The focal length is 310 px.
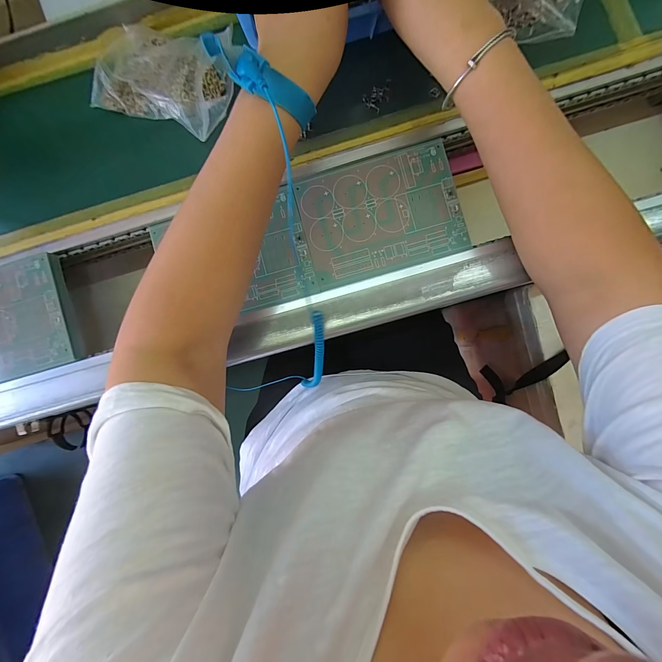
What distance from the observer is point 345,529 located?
0.202 meters

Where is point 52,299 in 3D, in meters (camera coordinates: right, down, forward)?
(-0.312, -0.035, 0.346)

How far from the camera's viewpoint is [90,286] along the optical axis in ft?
1.510

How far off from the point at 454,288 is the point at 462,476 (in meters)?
0.175

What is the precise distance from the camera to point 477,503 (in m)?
0.201

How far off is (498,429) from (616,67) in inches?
15.19

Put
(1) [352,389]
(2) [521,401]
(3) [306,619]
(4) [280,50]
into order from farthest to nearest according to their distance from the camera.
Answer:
(2) [521,401] > (1) [352,389] > (4) [280,50] > (3) [306,619]

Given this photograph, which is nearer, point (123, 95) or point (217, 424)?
point (217, 424)

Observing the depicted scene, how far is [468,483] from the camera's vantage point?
247 millimetres

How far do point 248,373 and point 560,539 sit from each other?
481mm

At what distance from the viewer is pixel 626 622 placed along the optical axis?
0.482 feet

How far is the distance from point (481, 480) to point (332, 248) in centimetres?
25.7

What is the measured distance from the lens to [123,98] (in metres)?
0.339

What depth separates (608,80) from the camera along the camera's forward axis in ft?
1.069

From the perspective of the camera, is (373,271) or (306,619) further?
(373,271)

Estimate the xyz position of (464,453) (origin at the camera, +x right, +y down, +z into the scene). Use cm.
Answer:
(11.4, 10.4, 26.3)

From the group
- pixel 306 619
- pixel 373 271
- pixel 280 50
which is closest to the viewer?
pixel 306 619

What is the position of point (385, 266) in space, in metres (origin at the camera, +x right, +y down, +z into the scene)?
(0.058, -0.070, 0.333)

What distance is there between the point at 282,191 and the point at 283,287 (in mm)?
108

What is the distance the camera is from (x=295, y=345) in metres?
0.333

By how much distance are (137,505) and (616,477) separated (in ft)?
0.930

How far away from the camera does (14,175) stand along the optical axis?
1.251 ft

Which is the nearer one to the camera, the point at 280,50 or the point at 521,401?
the point at 280,50
